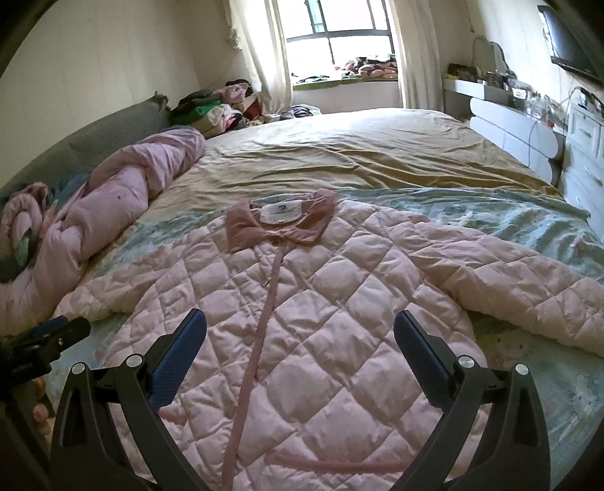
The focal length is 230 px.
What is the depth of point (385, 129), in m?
0.91
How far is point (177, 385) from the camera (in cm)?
7.1
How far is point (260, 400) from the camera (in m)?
0.21
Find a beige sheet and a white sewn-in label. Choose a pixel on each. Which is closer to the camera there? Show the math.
Beige sheet: pixel (376, 147), depth ≈ 73.5 cm
White sewn-in label: pixel (278, 213), depth ≈ 49.1 cm
Comparison: 49.1 < 73.5
Closer to the camera: white sewn-in label
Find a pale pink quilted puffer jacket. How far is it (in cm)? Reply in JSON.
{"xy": [301, 392], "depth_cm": 20.8}
